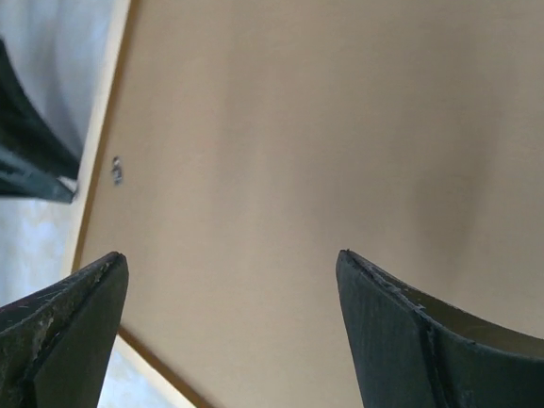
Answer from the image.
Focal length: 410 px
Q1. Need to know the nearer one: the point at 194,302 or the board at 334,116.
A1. The board at 334,116.

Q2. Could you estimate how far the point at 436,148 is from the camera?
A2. 20.3 cm.

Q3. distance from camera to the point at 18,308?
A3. 8.7 cm.

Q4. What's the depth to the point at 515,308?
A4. 19.5 cm.

